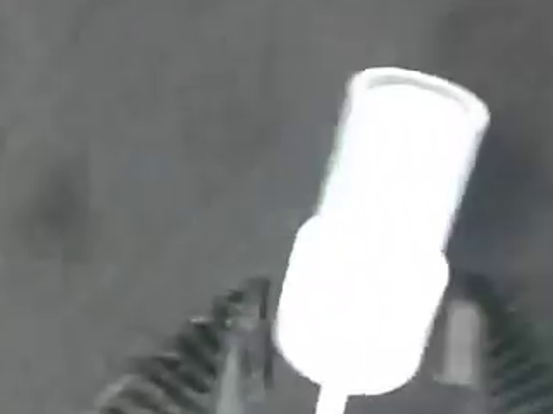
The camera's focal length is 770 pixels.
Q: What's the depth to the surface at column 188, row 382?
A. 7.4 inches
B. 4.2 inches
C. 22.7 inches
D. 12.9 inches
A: B
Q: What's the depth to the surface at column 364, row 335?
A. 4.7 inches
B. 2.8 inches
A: A
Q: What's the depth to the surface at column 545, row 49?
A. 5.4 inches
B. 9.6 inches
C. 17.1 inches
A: A
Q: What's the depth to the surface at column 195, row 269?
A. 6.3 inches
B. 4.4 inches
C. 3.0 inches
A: A
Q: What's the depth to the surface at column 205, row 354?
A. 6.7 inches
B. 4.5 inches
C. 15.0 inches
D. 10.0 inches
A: B
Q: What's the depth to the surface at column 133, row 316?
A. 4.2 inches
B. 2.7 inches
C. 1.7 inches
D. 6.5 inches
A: D
